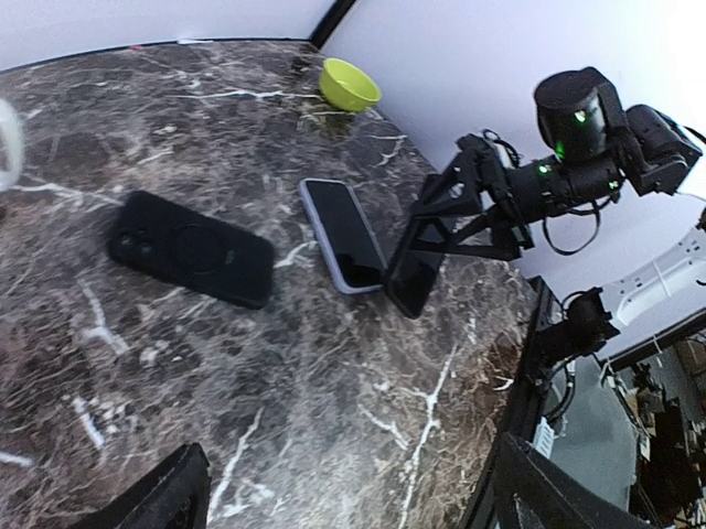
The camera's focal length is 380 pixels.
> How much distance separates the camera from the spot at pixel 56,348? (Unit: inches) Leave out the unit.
8.4
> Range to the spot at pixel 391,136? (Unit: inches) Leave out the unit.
26.1
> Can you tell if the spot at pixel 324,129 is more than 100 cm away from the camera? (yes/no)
no
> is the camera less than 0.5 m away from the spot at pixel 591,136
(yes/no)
yes
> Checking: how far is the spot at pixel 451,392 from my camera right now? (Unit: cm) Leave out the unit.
41.6
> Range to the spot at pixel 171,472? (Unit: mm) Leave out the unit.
73
